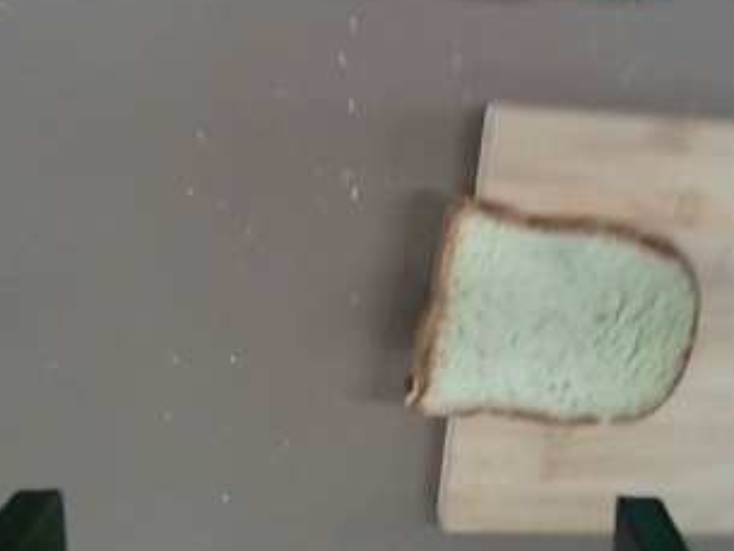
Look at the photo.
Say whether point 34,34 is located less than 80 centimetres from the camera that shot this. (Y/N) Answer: Y.
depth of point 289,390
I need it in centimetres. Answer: Approx. 50.5 centimetres.
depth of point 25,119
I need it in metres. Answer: Approx. 0.442 metres.
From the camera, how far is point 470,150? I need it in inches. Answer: Approx. 18.4 inches.
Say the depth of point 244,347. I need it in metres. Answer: Approx. 0.494 metres.
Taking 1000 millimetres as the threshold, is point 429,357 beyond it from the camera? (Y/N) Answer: N.
